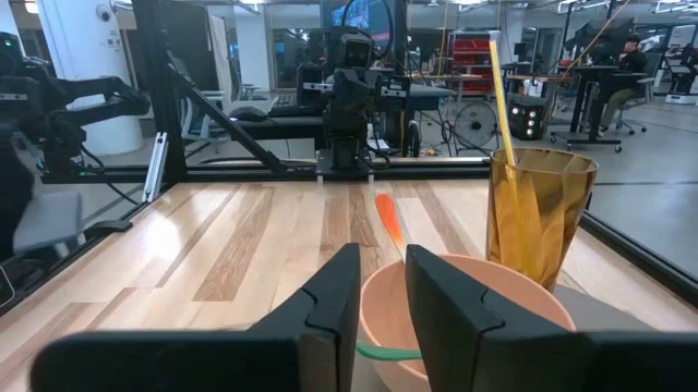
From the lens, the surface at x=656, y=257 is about 42.4 cm away.
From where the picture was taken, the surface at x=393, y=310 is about 29.8 cm away.
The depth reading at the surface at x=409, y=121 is 153.4 cm.
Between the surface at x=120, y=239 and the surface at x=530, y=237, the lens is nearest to the surface at x=530, y=237.
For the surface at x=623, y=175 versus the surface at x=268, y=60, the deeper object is the surface at x=268, y=60.
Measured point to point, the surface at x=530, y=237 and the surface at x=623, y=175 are 406.9 cm apart.
